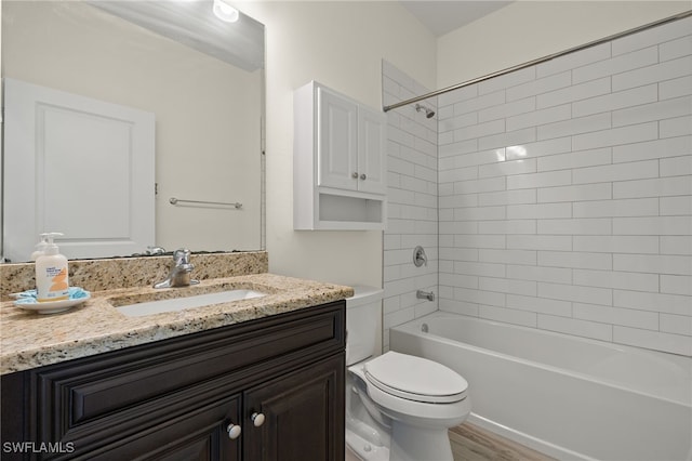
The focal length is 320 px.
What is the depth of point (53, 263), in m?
0.77
